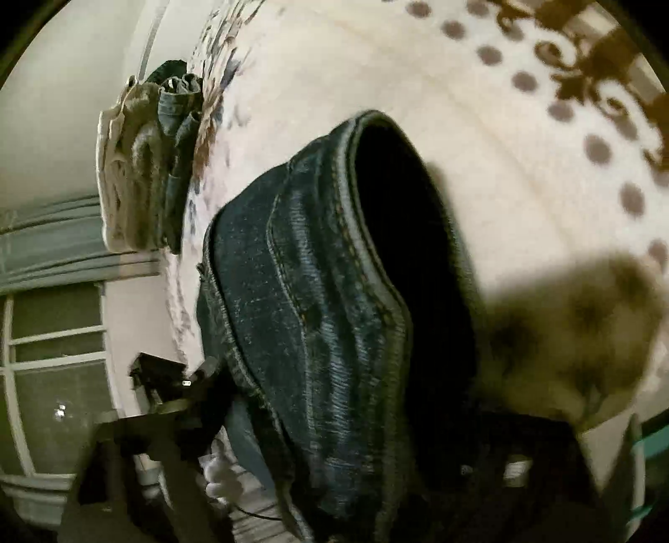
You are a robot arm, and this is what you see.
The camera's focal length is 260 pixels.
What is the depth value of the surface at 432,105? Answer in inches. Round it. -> Maybe 3 in.
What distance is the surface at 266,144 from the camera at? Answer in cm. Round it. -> Approximately 14 cm.
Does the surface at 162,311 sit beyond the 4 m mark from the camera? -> No
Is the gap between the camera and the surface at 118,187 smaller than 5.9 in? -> No
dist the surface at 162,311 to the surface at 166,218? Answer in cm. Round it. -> About 154 cm apart.
